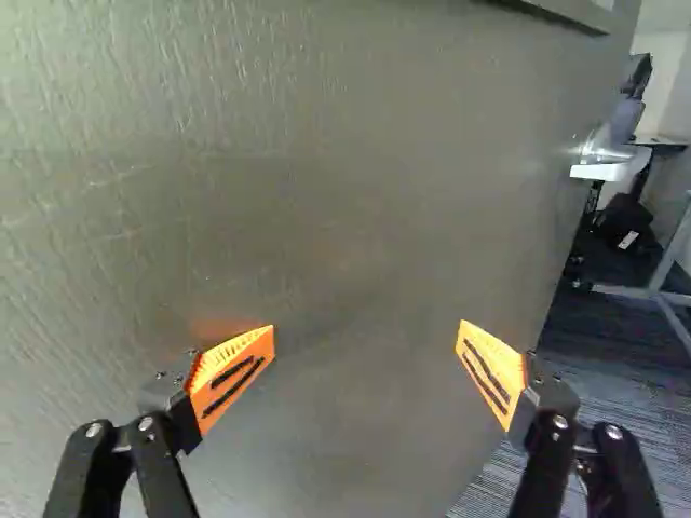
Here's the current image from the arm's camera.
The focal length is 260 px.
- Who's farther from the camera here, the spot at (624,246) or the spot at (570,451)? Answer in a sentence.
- Seen from the camera, of the spot at (624,246) and the spot at (570,451) the further one is the spot at (624,246).
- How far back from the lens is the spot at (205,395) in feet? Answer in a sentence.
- The range from the camera to the spot at (205,395) is 0.4 ft.
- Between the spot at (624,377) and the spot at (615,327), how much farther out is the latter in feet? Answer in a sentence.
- Along the optical axis, the spot at (615,327) lies beyond the spot at (624,377) by 0.8 ft.
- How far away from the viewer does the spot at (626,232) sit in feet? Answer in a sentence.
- From the lens, the spot at (626,232) is about 6.2 ft away.
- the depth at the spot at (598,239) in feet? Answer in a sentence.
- The estimated depth of the spot at (598,239) from the camera is 7.0 ft.
